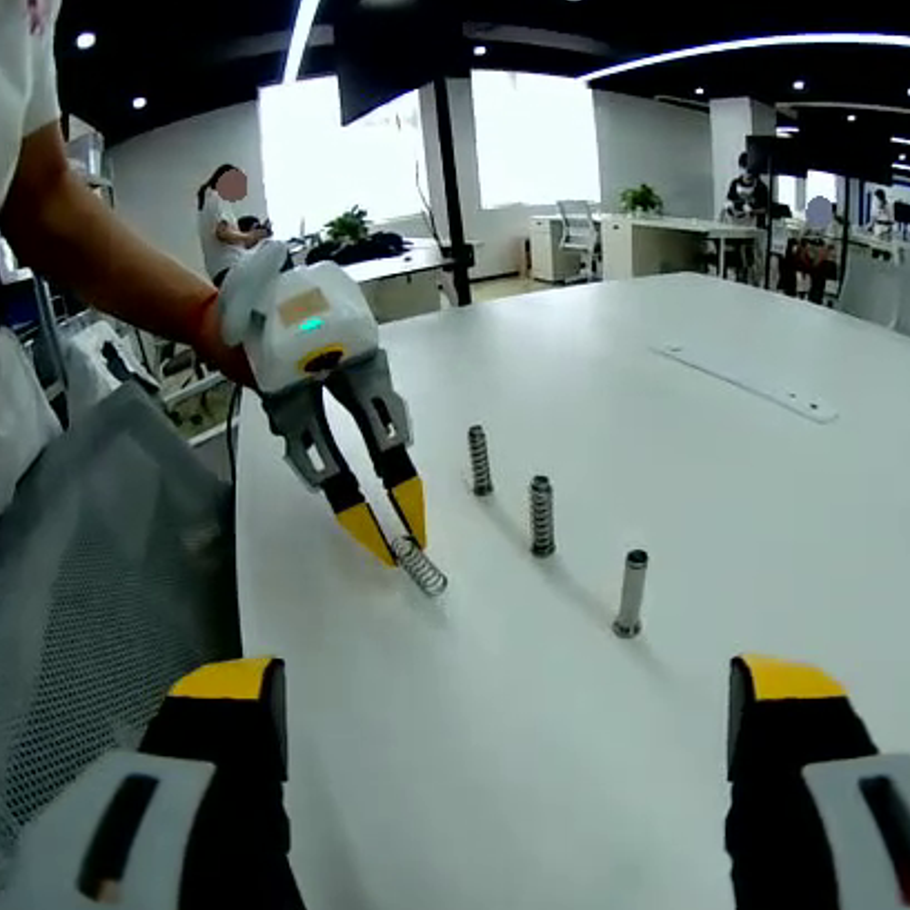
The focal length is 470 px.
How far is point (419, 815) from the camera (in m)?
0.16
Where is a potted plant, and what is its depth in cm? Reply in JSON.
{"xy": [639, 199], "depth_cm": 396.3}
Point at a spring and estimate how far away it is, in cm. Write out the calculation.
Pixel: (410, 559)
Opposite edges: (397, 539), (440, 592)
Span in the image = sqrt((440 - 397)**2 + (592 - 539)**2) = 68 px
Real span ~ 4.4 cm
Distance from the camera = focal length * real span / span in the image = 470 * 4.4 / 68 = 30.4 cm
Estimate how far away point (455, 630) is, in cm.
26.1
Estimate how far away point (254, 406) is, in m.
0.59
